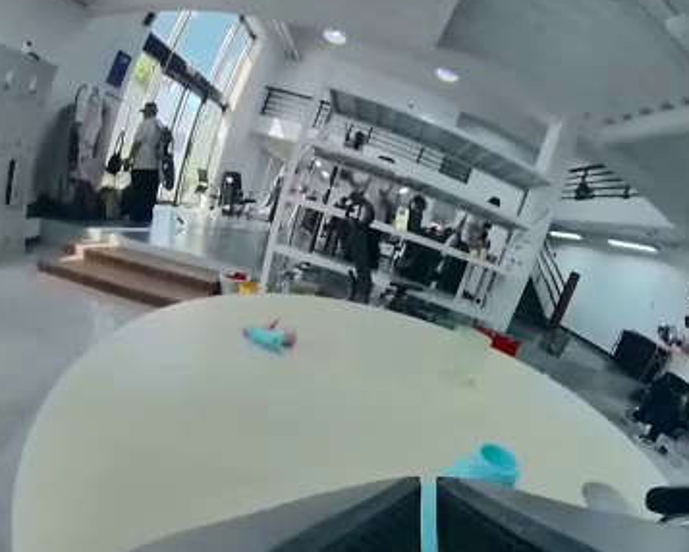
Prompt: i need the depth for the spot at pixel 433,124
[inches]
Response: 78.9

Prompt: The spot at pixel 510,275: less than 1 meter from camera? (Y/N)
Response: N

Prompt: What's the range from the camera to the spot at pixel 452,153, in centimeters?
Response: 242.6

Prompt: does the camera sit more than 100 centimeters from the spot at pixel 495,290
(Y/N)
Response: Y

